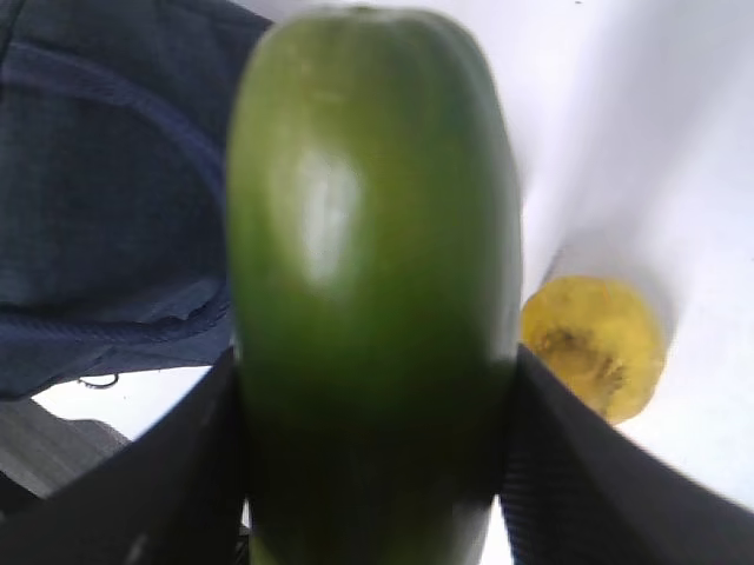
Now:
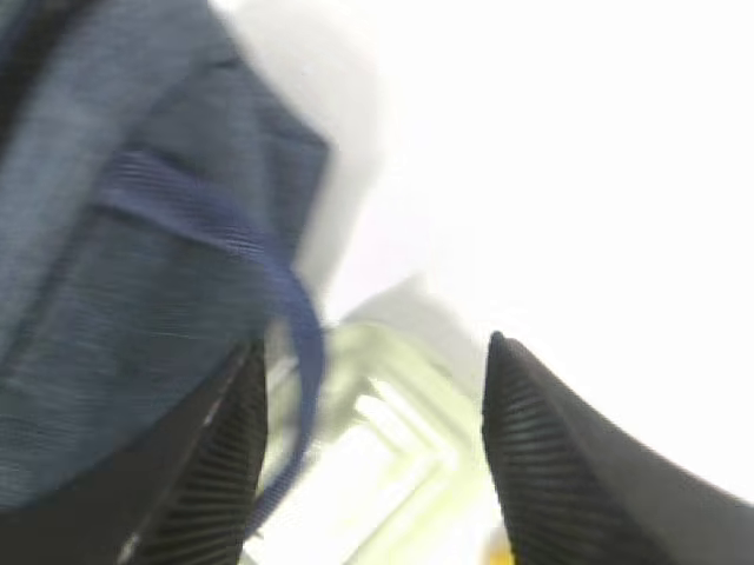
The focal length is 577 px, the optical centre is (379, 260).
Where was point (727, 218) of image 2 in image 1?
out of view
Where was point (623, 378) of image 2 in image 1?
[599, 111]
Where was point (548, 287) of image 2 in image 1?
[509, 56]
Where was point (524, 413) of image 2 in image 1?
on the gripper
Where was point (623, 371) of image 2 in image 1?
[597, 105]
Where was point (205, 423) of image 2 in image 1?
on the gripper
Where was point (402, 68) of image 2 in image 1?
out of view
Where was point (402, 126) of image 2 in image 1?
out of view
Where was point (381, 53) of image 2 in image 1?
out of view
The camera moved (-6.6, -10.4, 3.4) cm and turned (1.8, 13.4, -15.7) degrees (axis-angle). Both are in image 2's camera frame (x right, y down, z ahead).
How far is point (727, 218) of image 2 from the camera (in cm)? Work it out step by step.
Match in image 1: out of view, so can't triangulate
Estimated depth ≈ 28.8 cm
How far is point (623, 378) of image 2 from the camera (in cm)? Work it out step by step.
Match in image 1: (599, 111)
Lens distortion: small
With the camera's turn undone = (599, 111) rotated by (-1.8, -13.4, 15.7) degrees = (482, 182)
Parallax in y = 182 − 378 = -196 px
Pixels from centre = 182 − 260 = -78 px
Depth = (focal length × move down − pixels from centre × move ahead) ÷ parallax = (577 × (-10.4) − (-78) × 3.4) ÷ (-196) = (-6000.8 − (-265.2)) ÷ (-196) = -5735.6 ÷ (-196) = 29.3 cm
